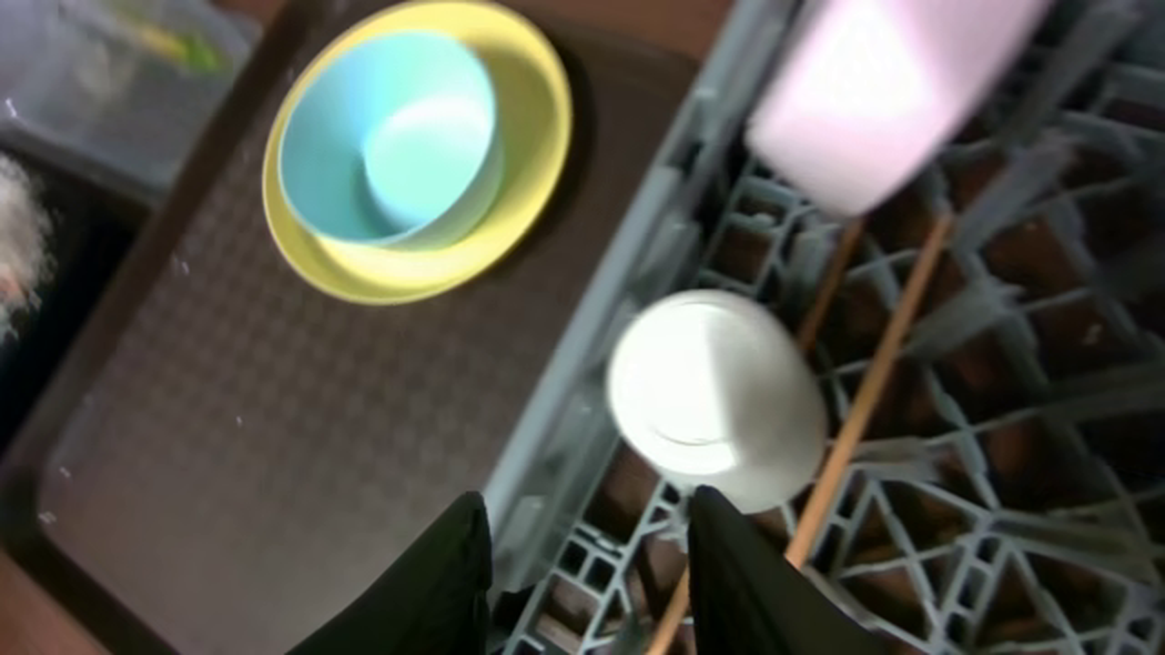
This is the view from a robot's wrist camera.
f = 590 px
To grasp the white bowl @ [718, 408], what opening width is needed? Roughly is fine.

Maybe 77 millimeters.

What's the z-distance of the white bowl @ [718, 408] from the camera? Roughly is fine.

Close to 170 millimeters.

